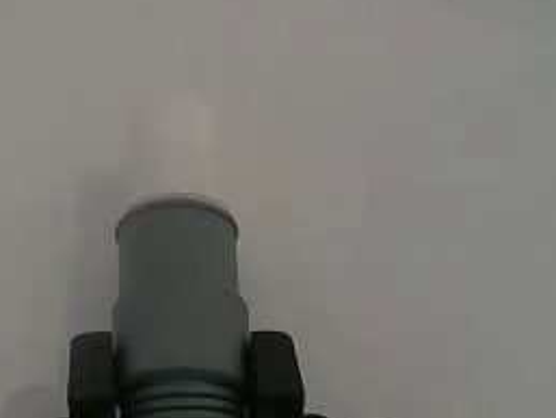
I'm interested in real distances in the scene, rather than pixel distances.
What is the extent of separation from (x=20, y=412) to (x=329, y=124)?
0.10m

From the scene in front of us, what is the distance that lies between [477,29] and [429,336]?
9.6 centimetres

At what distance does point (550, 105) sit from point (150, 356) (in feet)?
0.41

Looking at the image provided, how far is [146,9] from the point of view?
230 mm

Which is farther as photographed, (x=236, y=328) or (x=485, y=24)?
(x=485, y=24)

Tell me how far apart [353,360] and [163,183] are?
5.3 centimetres

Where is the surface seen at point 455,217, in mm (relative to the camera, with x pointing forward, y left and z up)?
(193, -38, -2)

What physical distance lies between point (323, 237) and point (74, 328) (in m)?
0.06

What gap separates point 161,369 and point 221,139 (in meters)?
0.07

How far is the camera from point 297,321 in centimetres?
17.6

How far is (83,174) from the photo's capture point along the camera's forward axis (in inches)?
7.81

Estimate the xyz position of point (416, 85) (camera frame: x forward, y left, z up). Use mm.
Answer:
(220, -33, 30)

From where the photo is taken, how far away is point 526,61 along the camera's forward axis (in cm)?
23.1

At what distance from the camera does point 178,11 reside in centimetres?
23.1

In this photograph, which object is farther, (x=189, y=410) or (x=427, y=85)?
(x=427, y=85)

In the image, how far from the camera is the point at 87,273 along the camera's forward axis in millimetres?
184

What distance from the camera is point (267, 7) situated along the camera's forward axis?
234 mm

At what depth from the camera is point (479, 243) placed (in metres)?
0.19

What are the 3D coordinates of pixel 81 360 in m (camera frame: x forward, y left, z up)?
(0.149, 0.035, -0.027)

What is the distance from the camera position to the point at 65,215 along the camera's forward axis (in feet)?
0.63
